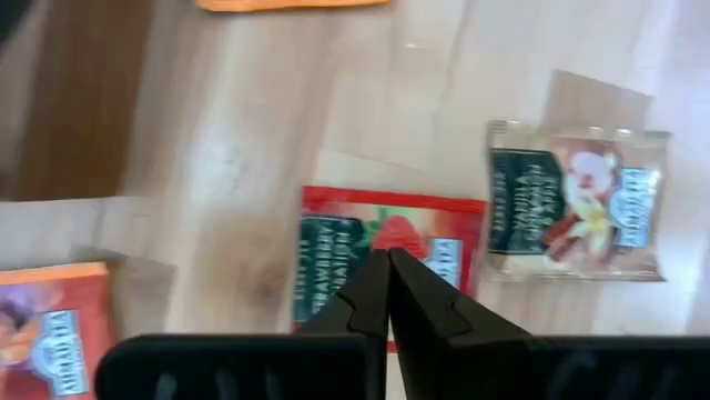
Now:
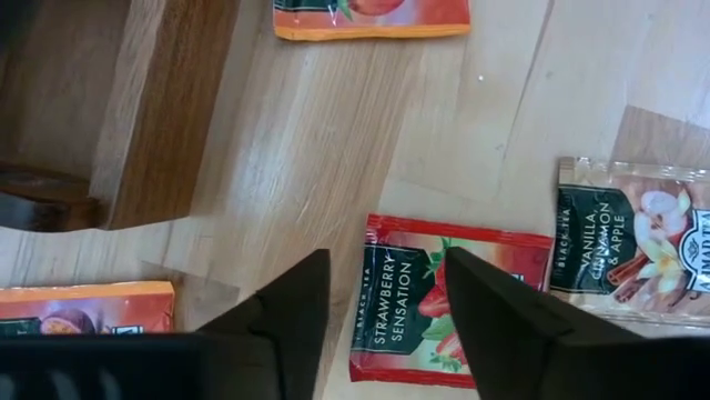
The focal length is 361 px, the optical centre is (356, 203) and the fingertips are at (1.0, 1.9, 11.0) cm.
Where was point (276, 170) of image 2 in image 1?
[208, 145]
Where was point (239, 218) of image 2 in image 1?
[172, 196]
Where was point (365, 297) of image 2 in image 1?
[304, 270]
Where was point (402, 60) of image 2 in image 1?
[330, 29]
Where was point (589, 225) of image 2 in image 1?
[520, 187]
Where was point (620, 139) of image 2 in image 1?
[550, 102]
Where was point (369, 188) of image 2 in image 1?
[304, 160]
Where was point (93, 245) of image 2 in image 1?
[16, 225]
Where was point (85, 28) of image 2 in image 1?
out of view
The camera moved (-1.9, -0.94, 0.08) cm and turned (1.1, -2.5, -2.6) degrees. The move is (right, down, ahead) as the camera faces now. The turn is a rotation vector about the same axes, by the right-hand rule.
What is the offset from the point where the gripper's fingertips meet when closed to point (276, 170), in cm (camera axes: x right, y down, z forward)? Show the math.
In image 1: (208, 145)
Lens distortion: small
Corrected for the turn = (208, 145) rotated by (-1.1, 2.5, 2.6) degrees = (229, 147)
Shift in x = 229 − 276 = -47 px
Pixels from centre = 229 − 356 = -127 px
Depth = (focal length × move right − pixels from centre × move ahead) / shift = (361 × (-1.9) − (-127) × 0.08) / (-47) = (-685.9 − (-10.16)) / (-47) = -675.74 / (-47) = 14.4 cm
Right of the camera = (x − centre x) × depth / focal length = (276 − 356) × 14.4 / 361 = -3.2 cm
Down from the camera = (y − centre y) × depth / focal length = (170 − 203) × 14.4 / 361 = -1.3 cm
From the fingertips = (right, down, depth) − fingertips = (-3.2, -1.3, 14.4) − (1.0, 1.9, 11.0) = (-4.2, -3.2, 3.4) cm
Between the fingers? no
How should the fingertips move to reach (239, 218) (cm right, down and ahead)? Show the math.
In image 1: (172, 196)
Lens distortion: small
Corrected for the turn = (172, 196) rotated by (-1.1, 2.5, 2.6) degrees = (192, 195)
Shift in x = 192 − 239 = -47 px
Pixels from centre = 192 − 356 = -164 px
Depth = (focal length × move right − pixels from centre × move ahead) / shift = (361 × (-1.9) − (-164) × 0.08) / (-47) = (-685.9 − (-13.12)) / (-47) = -672.78 / (-47) = 14.3 cm
Right of the camera = (x − centre x) × depth / focal length = (239 − 356) × 14.3 / 361 = -4.6 cm
Down from the camera = (y − centre y) × depth / focal length = (218 − 203) × 14.3 / 361 = 0.6 cm
From the fingertips = (right, down, depth) − fingertips = (-4.6, 0.6, 14.3) − (1.0, 1.9, 11.0) = (-5.6, -1.3, 3.3) cm
Between the fingers? no
